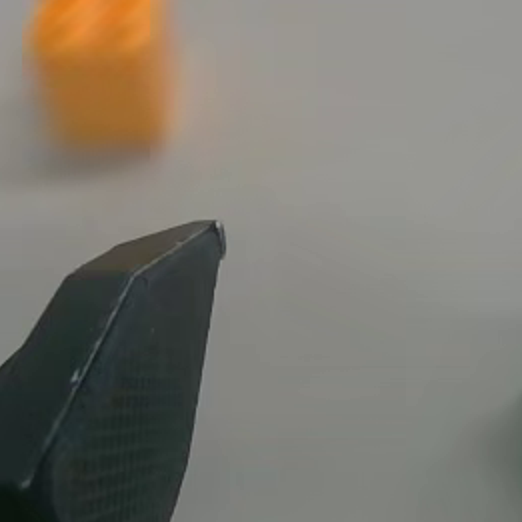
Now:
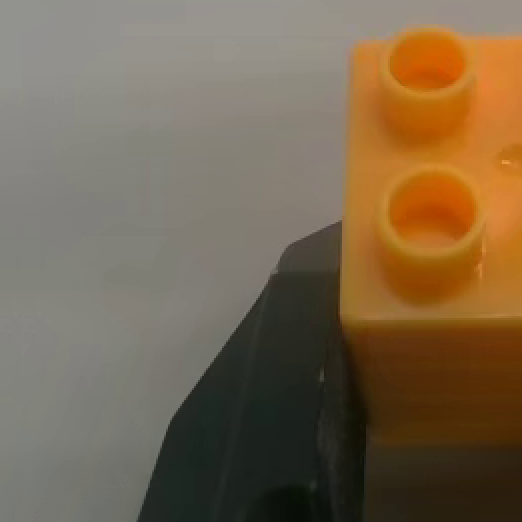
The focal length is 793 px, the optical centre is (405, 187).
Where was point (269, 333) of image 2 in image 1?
on the gripper
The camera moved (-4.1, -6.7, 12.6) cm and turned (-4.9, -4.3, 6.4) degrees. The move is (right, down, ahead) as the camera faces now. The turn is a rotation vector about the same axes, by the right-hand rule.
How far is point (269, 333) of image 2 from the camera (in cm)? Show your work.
Match in image 1: it moves with the camera, so can't triangulate
Depth by eye ≈ 6.8 cm
